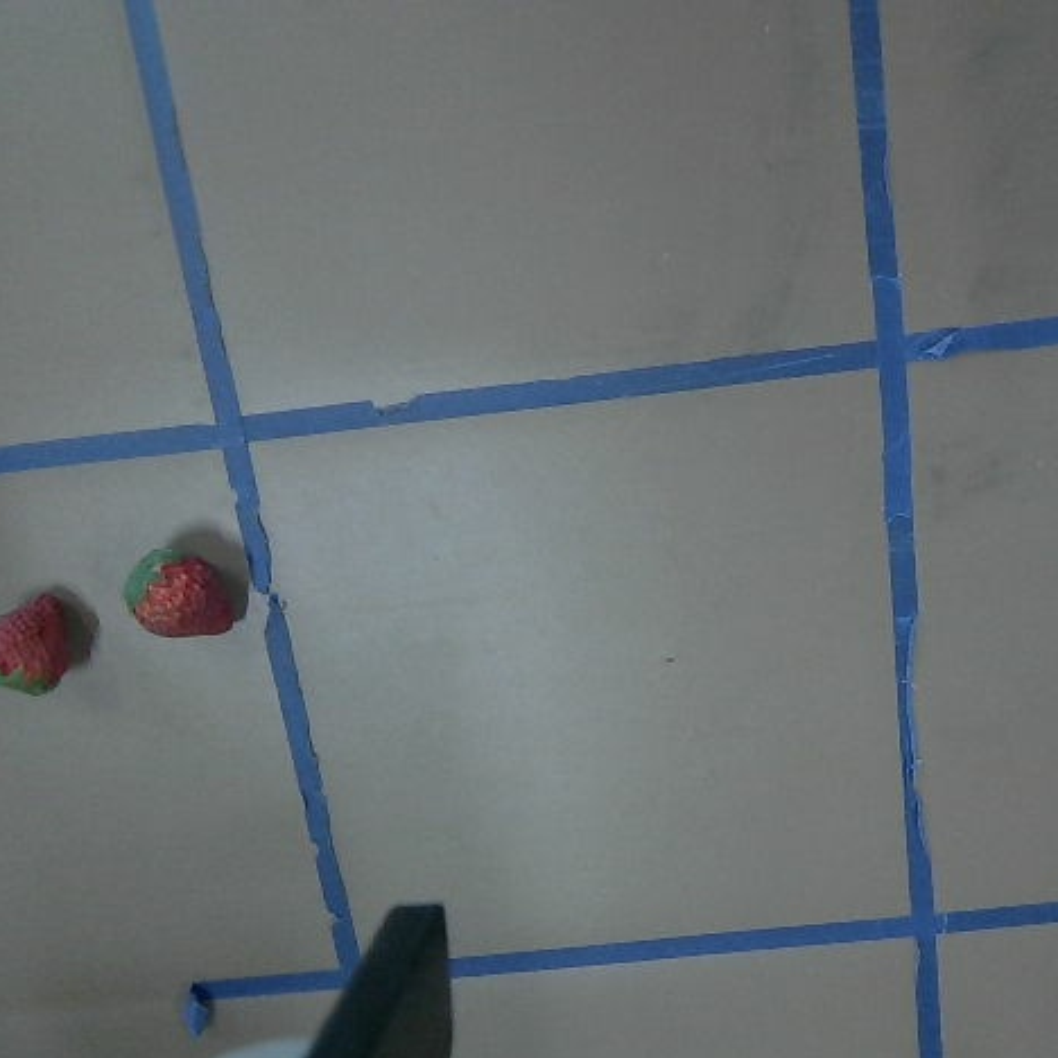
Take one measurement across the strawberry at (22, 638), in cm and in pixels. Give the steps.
Real size ~ 3.1 cm
Opposite edges: (22, 606), (22, 690)
Apparent size = 690 - 606 = 84 px
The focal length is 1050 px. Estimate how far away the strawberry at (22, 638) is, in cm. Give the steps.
Distance = focal length * real size / apparent size = 1050 * 3.1 / 84 = 38.8 cm
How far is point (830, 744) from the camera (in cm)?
41.4
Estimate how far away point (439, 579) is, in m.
0.40
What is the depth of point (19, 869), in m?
0.43
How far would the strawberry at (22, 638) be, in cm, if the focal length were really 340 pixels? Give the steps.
Distance = focal length * real size / apparent size = 340 * 3.1 / 84 = 12.5 cm
